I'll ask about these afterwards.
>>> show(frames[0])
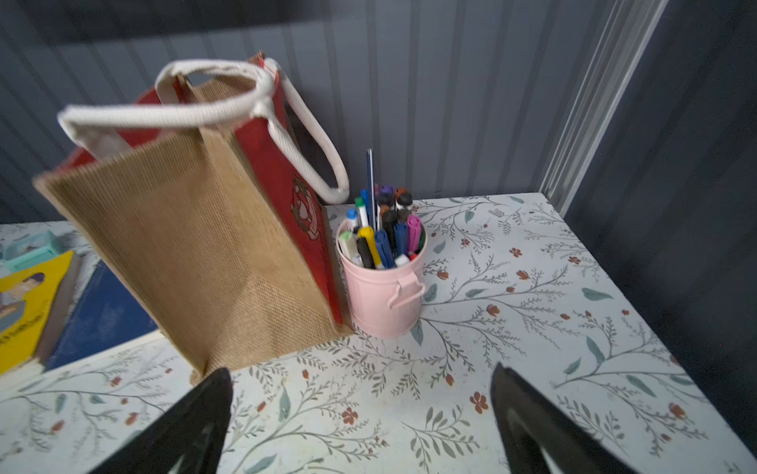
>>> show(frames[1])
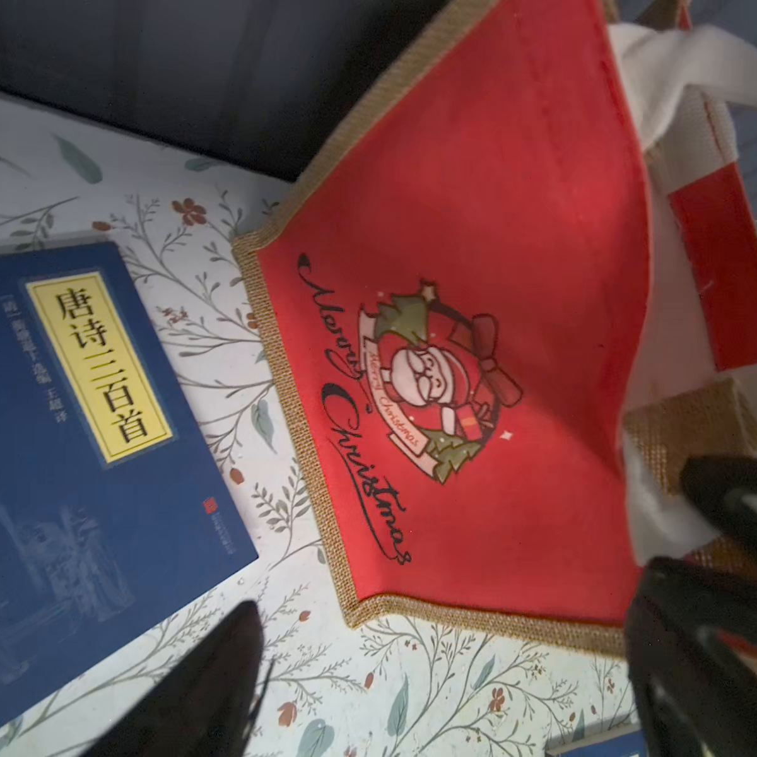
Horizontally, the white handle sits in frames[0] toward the left.
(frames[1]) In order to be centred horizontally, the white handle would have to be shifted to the left.
